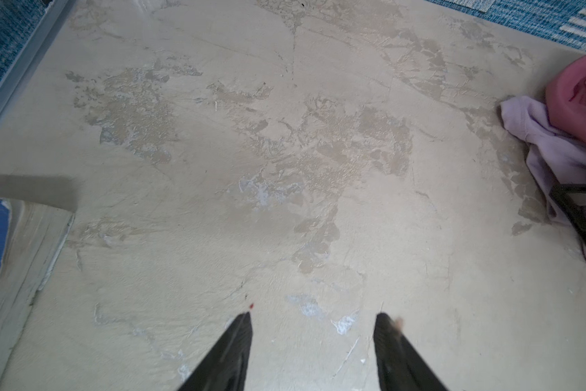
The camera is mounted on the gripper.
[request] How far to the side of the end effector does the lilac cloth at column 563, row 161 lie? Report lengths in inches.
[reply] right: 13.7 inches
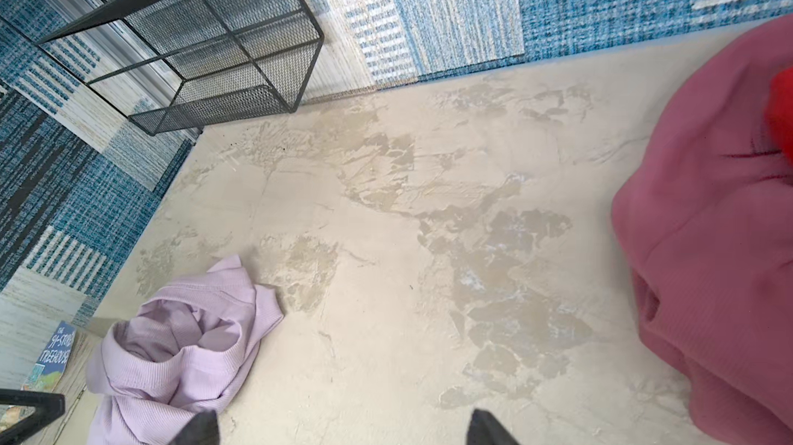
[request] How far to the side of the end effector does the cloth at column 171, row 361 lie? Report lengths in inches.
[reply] left: 6.2 inches
